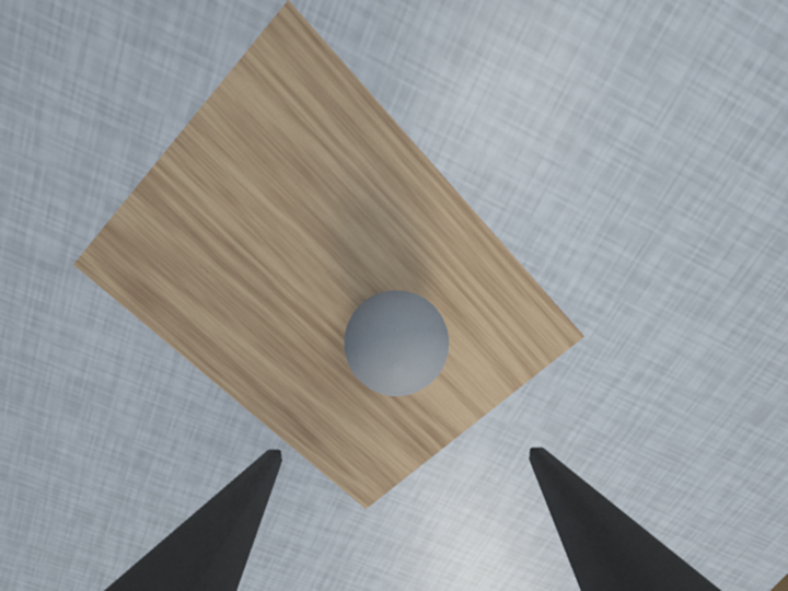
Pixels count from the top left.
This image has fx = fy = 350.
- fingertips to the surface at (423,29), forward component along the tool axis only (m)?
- Looks like 0.146 m.
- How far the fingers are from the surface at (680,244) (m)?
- I estimate 0.246 m.
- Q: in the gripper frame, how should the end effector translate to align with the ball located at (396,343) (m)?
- 0.003 m to the left and 0.007 m up, then it's aligned.
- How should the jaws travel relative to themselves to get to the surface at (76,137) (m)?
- 0.211 m to the left, 0.121 m up and 0.144 m forward in the hand's frame.
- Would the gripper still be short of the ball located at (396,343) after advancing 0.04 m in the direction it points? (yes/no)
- yes
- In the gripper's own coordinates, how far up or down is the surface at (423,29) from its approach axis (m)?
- Looks like 0.181 m up.
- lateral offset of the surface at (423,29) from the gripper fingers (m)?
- 0.011 m to the right.
